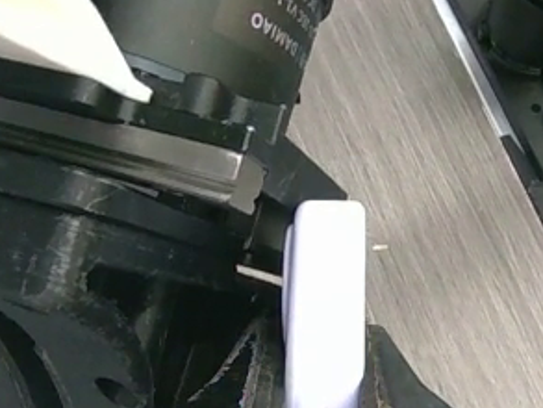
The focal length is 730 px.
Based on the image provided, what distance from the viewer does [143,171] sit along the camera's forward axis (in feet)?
0.305

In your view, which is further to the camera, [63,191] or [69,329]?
[69,329]

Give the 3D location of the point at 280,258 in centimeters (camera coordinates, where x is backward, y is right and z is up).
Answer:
(-14.2, 0.2, -1.1)

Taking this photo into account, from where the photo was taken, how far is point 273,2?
0.418 ft

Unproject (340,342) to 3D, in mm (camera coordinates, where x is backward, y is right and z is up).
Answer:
(-109, 10, -21)

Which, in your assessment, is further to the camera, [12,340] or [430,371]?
[430,371]

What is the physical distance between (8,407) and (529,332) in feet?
1.028

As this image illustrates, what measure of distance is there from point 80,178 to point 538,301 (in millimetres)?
359

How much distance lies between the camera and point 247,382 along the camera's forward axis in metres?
0.105

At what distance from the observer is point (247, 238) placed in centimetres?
13.1

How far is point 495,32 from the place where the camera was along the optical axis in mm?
442

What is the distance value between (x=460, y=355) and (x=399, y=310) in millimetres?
41

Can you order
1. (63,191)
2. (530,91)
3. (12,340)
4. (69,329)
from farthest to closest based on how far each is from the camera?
(530,91), (12,340), (69,329), (63,191)

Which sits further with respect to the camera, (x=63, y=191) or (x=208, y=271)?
(x=208, y=271)

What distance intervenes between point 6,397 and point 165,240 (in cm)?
6.3

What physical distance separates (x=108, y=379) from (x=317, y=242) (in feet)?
0.137

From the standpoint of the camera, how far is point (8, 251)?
0.295 feet

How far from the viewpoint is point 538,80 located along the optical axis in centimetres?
44.6

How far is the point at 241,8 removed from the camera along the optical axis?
0.405 ft

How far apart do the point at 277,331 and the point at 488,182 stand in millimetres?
325

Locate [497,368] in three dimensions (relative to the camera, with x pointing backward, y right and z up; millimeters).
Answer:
(-382, 123, -89)

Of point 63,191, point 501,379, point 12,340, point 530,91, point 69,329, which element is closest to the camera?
point 63,191

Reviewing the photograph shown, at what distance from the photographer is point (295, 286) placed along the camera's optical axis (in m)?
0.116
